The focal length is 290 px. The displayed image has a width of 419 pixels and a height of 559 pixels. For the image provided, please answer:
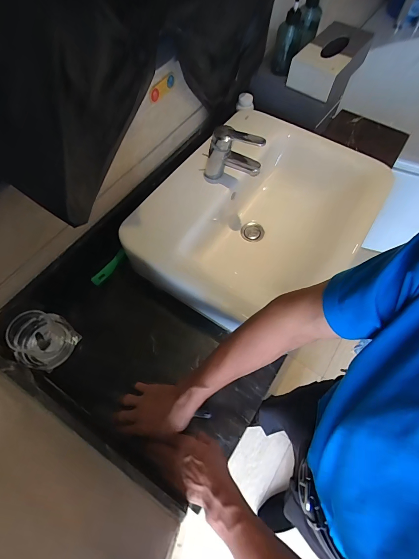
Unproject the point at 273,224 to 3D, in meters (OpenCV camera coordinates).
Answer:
(0.168, -0.144, 0.761)

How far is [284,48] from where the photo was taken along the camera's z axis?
2.462 feet

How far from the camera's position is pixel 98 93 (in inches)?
15.69

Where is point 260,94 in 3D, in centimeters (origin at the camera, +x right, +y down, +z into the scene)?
(14.1, -51.3, 80.2)

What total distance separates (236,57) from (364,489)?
880 mm

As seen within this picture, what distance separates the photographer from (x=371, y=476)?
0.829 feet

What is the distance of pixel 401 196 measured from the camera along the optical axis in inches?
38.58

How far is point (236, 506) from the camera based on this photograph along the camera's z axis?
0.360m

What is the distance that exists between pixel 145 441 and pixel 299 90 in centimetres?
85.6

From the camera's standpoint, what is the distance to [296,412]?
2.042 feet

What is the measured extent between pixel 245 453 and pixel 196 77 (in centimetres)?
123.3

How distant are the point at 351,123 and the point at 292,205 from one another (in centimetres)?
41.2

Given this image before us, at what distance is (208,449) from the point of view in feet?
1.464

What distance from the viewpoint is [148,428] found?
18.50 inches

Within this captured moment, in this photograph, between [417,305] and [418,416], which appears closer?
[418,416]

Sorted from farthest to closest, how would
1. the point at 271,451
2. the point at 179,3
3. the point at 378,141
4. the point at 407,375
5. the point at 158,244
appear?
1. the point at 271,451
2. the point at 378,141
3. the point at 158,244
4. the point at 179,3
5. the point at 407,375

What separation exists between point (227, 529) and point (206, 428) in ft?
0.595

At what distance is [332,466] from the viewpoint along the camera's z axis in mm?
314

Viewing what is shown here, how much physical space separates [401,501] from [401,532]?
0.023 meters

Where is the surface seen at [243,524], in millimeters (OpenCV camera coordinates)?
(40, 290, 342)

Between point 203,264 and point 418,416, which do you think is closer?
point 418,416

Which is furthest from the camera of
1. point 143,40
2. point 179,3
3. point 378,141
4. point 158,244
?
point 378,141
